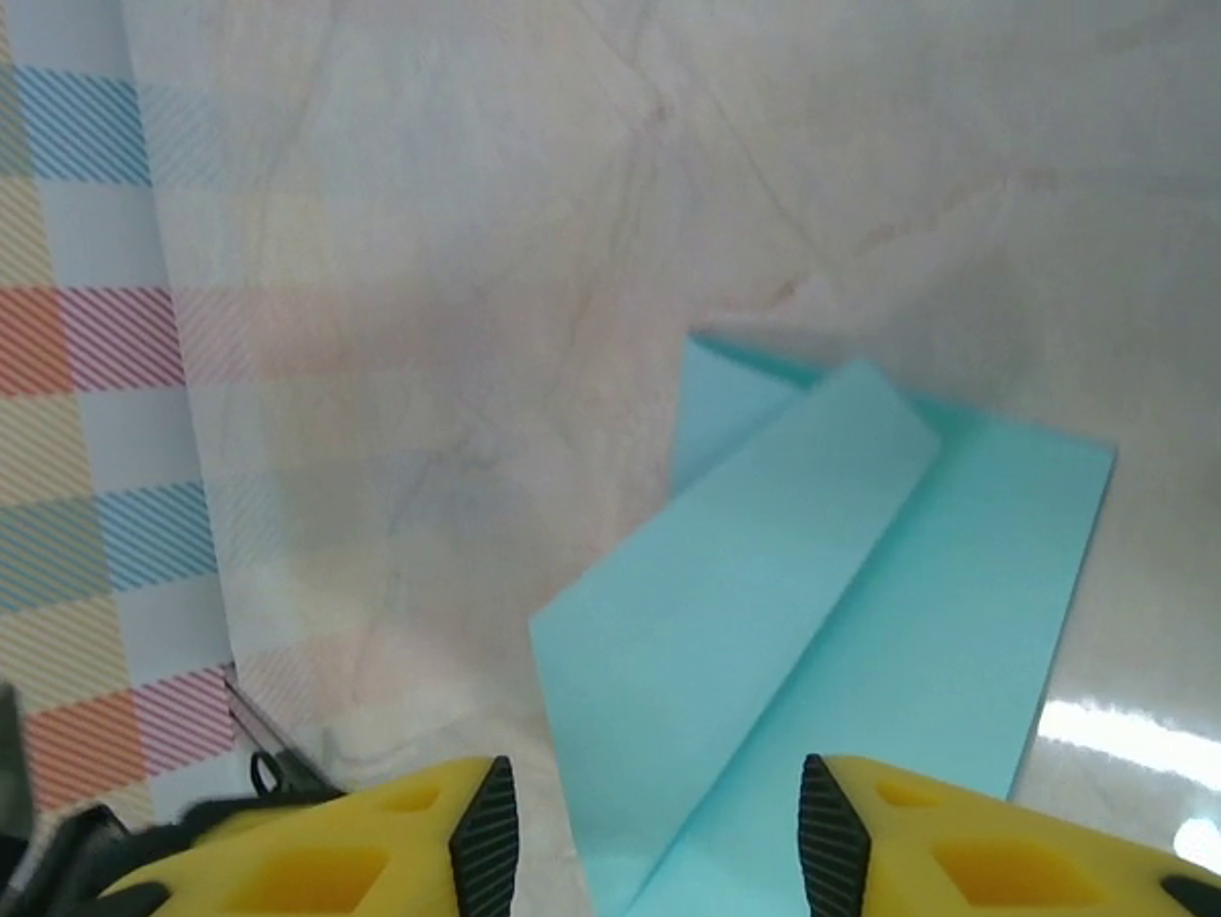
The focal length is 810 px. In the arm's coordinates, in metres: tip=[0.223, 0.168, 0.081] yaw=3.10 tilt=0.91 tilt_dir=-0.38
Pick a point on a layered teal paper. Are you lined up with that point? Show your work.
Layered teal paper: at (850, 583)
Spot straight below the gripper: (982, 640)
Gap right in the image ≈ -0.027 m
Gap up in the image ≈ 0.004 m
Image right, in the arm's axes = (cos(yaw), sin(yaw)) = (cos(3.10), sin(3.10)) = (-0.999, 0.042)
Image up, in the arm's axes = (-sin(yaw), cos(yaw)) = (-0.042, -0.999)
Move = gap right · image right + gap up · image up = -0.027 · (-0.999, 0.042) + 0.004 · (-0.042, -0.999) = (0.027, -0.005) m
Goal = tip + move = (0.223, 0.168) + (0.027, -0.005) = (0.250, 0.163) m
Length of the move = √(0.027² + (-0.005)²) = 0.027 m
Lined up (within 0.02 m)? 0.027 ≥ 0.02, so no
